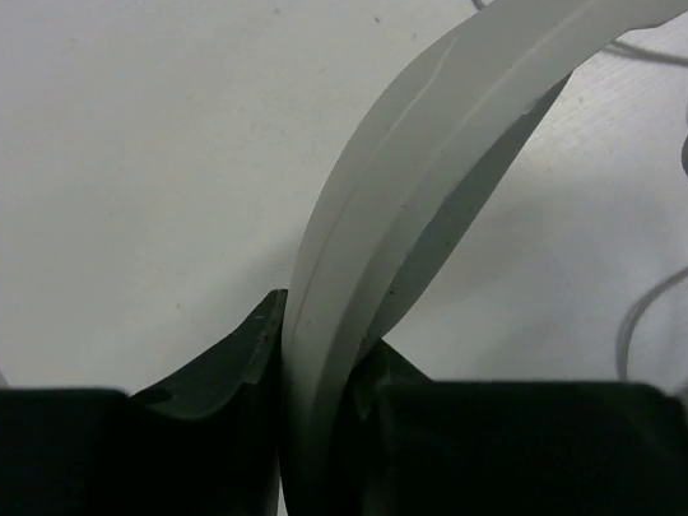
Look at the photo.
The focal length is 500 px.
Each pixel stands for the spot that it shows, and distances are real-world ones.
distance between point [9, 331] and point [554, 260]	44.6 centimeters
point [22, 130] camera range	39.8 centimeters
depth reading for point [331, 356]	8.7 centimeters
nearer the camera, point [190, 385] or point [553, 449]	point [553, 449]
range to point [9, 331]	42.1 centimeters
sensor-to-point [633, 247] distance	33.7 centimeters
